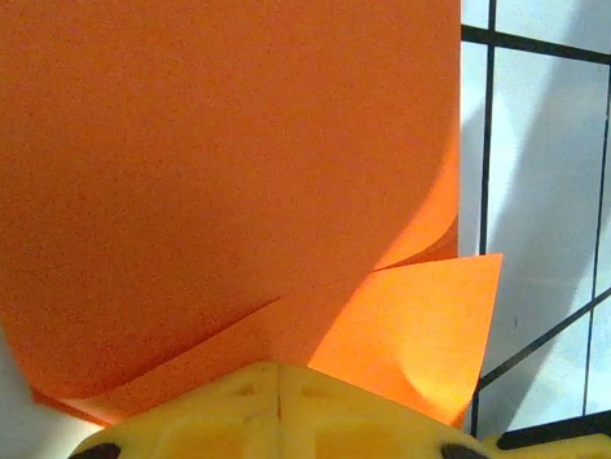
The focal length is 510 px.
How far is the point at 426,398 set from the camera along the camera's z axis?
0.438ft

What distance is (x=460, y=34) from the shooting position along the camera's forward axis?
12.6 centimetres

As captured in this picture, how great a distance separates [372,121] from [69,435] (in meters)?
0.08

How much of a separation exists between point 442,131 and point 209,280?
6.8 cm

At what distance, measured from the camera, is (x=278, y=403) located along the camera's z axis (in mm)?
76

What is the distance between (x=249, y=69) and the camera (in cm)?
8.1

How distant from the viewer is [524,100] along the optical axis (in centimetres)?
15.6

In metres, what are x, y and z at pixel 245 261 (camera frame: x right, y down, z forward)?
(-0.010, 0.005, 0.086)

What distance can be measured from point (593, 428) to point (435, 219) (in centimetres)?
7.1

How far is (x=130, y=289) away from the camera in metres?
0.07

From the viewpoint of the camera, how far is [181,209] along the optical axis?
3.00 inches

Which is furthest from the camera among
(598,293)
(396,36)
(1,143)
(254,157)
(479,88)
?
(598,293)

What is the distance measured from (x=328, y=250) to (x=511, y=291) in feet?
0.30

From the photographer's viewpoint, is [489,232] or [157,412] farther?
[489,232]

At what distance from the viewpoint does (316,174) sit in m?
0.10

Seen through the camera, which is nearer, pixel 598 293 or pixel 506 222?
pixel 506 222

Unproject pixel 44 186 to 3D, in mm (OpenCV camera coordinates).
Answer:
(-33, -5, 62)

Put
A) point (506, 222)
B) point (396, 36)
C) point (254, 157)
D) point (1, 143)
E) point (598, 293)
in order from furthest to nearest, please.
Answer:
point (598, 293), point (506, 222), point (396, 36), point (254, 157), point (1, 143)

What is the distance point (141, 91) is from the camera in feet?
0.23

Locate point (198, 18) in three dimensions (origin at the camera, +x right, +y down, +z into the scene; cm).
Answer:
(-1.6, -3.1, 7.4)

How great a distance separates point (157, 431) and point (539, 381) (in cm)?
16.7

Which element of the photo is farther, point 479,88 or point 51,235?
point 479,88

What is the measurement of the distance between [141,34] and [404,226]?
7.0cm
